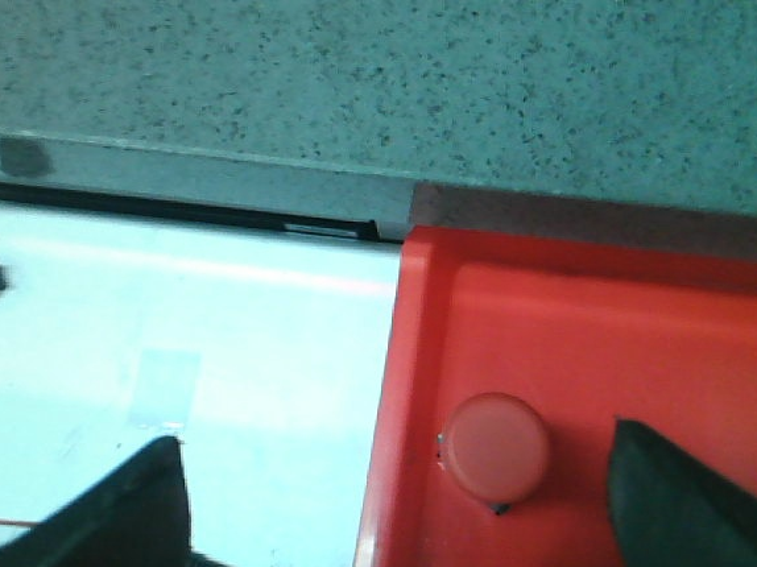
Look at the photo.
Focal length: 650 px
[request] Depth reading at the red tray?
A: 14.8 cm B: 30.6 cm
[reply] B
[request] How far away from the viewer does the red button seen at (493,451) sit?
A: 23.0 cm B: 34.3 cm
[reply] A
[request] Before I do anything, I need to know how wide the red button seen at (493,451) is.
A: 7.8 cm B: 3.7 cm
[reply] B
